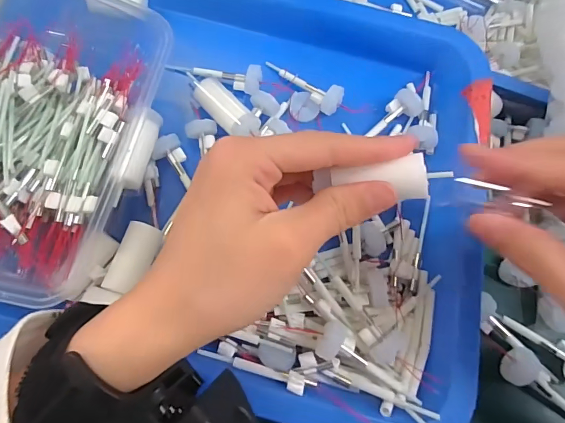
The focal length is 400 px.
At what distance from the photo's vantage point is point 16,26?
8.74 inches

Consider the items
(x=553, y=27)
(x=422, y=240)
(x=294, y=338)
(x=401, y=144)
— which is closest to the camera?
(x=401, y=144)

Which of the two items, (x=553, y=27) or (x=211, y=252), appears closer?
(x=211, y=252)

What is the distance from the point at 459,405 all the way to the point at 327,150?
150mm

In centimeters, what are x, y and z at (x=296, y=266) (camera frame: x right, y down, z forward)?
(0.5, 2.1, 16.1)

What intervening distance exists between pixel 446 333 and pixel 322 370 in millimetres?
71

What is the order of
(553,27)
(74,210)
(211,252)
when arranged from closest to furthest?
(211,252) < (74,210) < (553,27)

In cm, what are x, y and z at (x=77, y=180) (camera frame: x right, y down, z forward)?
(-11.1, -1.7, 20.9)

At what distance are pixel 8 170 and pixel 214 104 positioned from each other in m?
0.123

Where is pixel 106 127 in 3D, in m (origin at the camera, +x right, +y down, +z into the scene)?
(-0.098, -0.047, 0.214)

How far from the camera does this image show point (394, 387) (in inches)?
9.14

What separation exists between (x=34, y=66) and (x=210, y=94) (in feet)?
0.344

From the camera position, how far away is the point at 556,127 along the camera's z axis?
0.292 meters

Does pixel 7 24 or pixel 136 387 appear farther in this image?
pixel 7 24

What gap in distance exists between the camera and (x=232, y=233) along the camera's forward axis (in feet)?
0.505

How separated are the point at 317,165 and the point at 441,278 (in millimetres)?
124

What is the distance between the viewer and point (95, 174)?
0.214m

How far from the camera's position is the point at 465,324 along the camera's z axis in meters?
0.237

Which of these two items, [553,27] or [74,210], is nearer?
[74,210]

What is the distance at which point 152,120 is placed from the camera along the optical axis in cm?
23.7

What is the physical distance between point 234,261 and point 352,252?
0.116m

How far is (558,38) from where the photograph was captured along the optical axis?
310 millimetres

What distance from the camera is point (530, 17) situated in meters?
0.333
